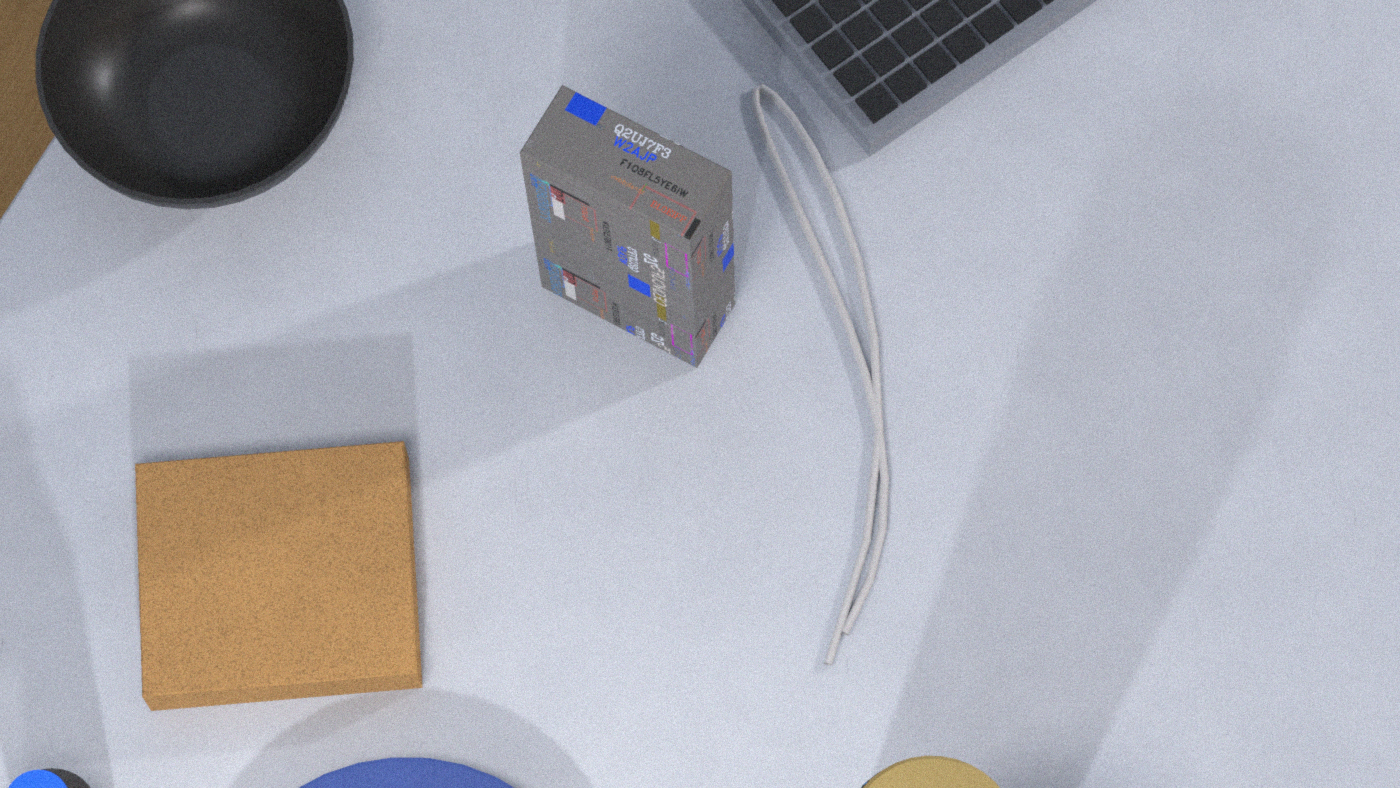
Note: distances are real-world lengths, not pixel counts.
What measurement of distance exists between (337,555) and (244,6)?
0.315 m

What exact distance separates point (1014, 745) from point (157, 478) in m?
0.445

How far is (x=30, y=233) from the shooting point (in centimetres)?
186.9

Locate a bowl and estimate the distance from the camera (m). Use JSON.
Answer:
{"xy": [193, 92], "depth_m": 1.891}

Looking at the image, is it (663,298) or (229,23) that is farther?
(229,23)

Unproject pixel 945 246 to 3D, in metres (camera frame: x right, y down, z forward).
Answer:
(0.127, -0.076, 1.857)

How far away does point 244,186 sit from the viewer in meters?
1.855

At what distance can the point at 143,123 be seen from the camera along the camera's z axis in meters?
1.884

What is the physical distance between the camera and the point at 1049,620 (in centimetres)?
178.8

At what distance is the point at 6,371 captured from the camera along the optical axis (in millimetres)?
1844

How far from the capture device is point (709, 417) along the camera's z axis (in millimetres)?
1828

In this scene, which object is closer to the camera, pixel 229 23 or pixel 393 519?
pixel 393 519

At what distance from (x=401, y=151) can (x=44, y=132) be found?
89.3 centimetres

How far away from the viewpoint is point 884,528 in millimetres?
1801

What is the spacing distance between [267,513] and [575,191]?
0.236 metres

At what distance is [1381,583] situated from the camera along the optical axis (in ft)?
5.876

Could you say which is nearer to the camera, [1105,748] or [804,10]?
[1105,748]

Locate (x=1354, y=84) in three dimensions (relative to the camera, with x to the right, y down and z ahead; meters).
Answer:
(0.343, -0.162, 1.884)
